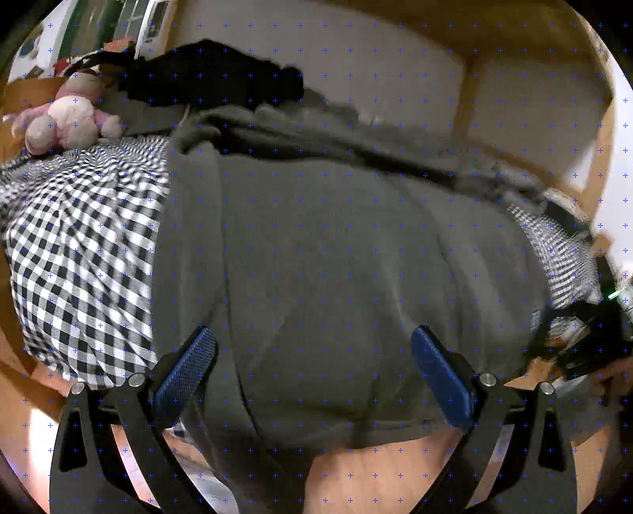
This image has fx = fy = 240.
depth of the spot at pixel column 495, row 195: 0.345 metres
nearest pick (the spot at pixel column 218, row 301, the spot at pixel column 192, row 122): the spot at pixel column 218, row 301
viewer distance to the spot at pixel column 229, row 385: 0.103 metres
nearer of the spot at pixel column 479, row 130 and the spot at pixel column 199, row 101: the spot at pixel column 199, row 101
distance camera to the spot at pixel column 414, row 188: 0.243 metres
